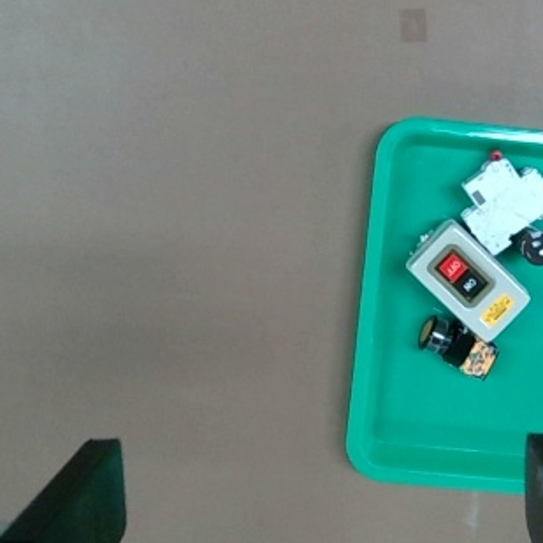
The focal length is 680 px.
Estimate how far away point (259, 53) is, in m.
0.615
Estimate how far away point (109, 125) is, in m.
0.619
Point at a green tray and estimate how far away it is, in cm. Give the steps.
Pixel: (433, 426)
Endpoints: (488, 490), (528, 130)
Apparent size = sqrt((528 - 488)^2 + (490 - 130)^2) = 362 px
Physical size: about 32.9 cm
Distance = focal length * physical size / apparent size = 680 * 32.9 / 362 = 61.8 cm
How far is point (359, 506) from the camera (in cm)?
65.0
